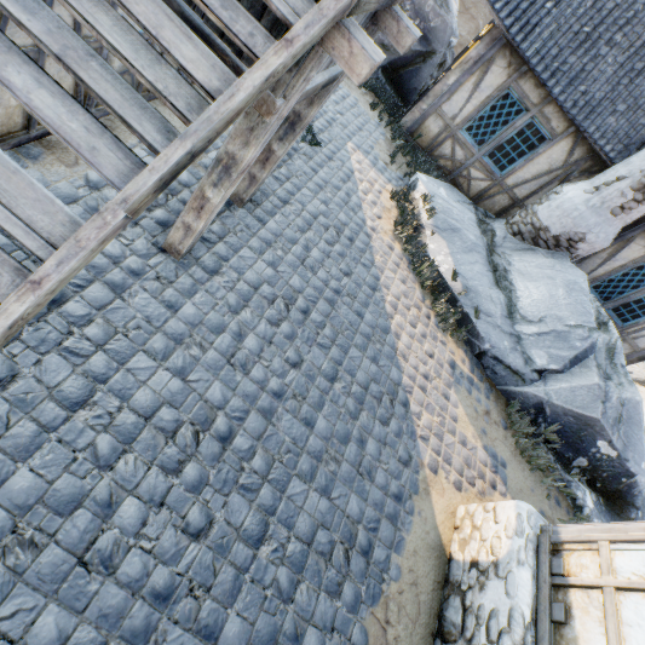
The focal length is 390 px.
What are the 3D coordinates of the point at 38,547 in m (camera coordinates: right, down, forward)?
(-1.96, 1.54, 2.70)

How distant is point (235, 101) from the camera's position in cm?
196

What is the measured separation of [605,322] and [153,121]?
32.0ft

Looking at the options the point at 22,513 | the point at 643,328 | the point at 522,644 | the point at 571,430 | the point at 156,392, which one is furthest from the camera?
the point at 643,328

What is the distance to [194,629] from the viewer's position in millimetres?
3090

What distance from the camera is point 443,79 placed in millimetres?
8786

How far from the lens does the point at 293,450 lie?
424cm

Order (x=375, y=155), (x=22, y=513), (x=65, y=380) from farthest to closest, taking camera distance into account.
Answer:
(x=375, y=155), (x=65, y=380), (x=22, y=513)

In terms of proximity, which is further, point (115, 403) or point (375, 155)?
point (375, 155)

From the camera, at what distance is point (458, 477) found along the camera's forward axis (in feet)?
18.8

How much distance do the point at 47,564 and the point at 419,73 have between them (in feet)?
40.5

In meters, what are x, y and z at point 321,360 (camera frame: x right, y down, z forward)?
(-0.03, 0.47, 5.02)

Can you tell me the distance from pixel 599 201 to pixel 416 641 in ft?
28.4

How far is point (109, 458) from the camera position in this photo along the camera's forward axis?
10.4 feet

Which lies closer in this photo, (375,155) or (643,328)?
(375,155)

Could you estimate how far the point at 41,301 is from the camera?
1826mm

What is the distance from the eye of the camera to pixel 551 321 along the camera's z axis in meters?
7.82

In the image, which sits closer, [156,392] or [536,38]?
[156,392]

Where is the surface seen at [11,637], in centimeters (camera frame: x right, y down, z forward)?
(-195, 195, 248)

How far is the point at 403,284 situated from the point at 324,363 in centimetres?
270

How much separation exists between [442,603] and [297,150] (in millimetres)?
6797

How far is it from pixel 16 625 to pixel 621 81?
1212 cm

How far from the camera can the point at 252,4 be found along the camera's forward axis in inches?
92.9
